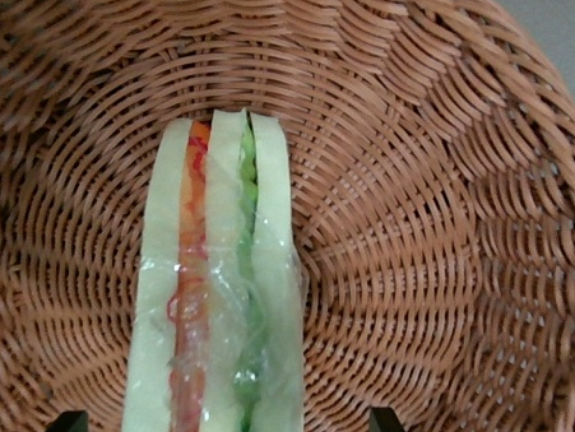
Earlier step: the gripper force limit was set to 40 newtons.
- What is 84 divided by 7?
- 84 divided by 7 is 12.
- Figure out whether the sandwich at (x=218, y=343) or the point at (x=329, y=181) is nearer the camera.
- The sandwich at (x=218, y=343).
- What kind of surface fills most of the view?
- Most of the view is the inside of a brown woven wicker basket.
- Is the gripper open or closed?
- It is open.
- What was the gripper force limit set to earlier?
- 40 newtons.
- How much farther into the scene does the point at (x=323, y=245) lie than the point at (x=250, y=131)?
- 3.0 centimeters.
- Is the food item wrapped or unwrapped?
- Wrapped in clear plastic.
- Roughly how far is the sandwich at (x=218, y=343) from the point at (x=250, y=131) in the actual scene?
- 7.8 centimeters.
